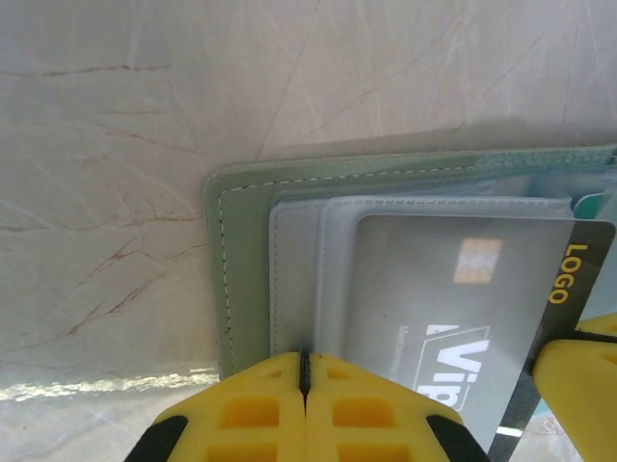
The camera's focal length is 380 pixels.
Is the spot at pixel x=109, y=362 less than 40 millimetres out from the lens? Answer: Nope.
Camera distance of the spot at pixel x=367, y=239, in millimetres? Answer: It's about 79 millimetres away.
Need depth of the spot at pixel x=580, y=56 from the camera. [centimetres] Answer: 8.8 centimetres or so.
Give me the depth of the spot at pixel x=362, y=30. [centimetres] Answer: It's roughly 6.7 centimetres from the lens.
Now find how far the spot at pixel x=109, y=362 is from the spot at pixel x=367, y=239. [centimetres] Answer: Roughly 6.0 centimetres.
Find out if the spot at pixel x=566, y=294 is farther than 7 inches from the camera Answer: Nope.
